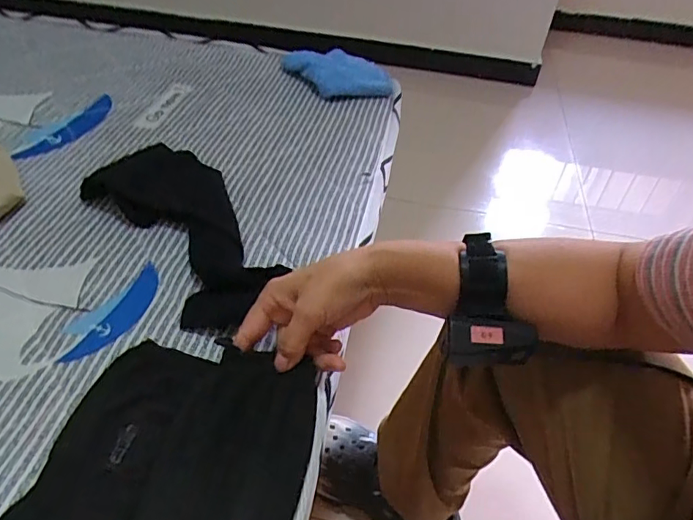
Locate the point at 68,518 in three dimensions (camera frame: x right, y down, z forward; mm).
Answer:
(-176, 164, 327)

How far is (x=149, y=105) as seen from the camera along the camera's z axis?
71.7 centimetres

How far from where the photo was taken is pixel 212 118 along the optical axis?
700mm

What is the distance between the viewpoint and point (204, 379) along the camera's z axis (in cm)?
38.2

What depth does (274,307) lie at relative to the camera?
1.288 ft

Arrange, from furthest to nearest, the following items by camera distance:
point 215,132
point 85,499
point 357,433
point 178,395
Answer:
point 357,433 > point 215,132 > point 178,395 > point 85,499

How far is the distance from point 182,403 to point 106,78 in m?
0.593

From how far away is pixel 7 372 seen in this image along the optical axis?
1.319 ft

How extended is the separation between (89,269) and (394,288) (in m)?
0.292

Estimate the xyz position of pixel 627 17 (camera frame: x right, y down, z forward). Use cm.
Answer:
(131.3, -113.2, 240.9)

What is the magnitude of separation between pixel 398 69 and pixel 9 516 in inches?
81.13

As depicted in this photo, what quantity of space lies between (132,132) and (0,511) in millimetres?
468

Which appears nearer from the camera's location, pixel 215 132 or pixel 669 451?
pixel 669 451

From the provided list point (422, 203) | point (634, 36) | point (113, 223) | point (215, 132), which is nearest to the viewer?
point (113, 223)

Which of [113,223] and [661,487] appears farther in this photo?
[113,223]

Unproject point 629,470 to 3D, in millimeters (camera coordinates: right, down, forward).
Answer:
(221, 164, 402)

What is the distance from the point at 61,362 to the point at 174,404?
0.110m

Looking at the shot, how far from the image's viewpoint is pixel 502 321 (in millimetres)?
390

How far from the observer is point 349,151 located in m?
0.665

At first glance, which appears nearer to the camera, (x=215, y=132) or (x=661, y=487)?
(x=661, y=487)

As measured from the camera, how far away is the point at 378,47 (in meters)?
2.225

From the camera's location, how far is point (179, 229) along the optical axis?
1.721 ft

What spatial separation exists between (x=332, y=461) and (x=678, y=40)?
8.104 feet
